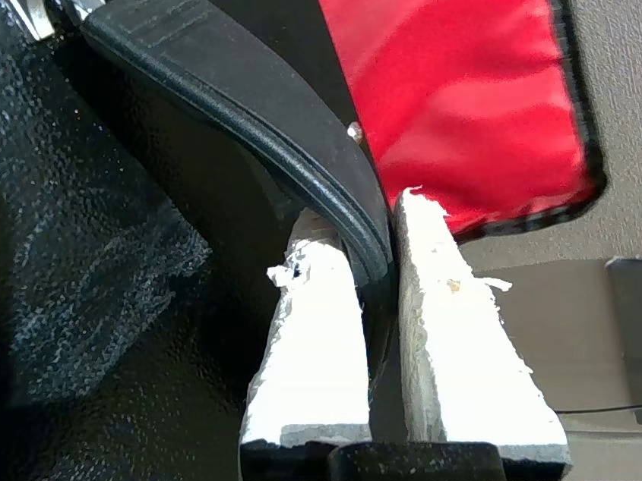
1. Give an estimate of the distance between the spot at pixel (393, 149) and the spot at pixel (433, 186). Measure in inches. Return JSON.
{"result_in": 1.3}
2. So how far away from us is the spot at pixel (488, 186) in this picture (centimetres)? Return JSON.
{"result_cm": 28.9}
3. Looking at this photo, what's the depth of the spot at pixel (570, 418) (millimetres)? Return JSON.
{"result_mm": 431}
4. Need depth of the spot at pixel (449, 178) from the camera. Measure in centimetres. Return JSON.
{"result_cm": 28.8}
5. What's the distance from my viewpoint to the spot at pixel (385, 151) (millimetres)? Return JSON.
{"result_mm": 286}
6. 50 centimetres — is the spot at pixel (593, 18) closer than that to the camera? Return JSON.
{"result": true}
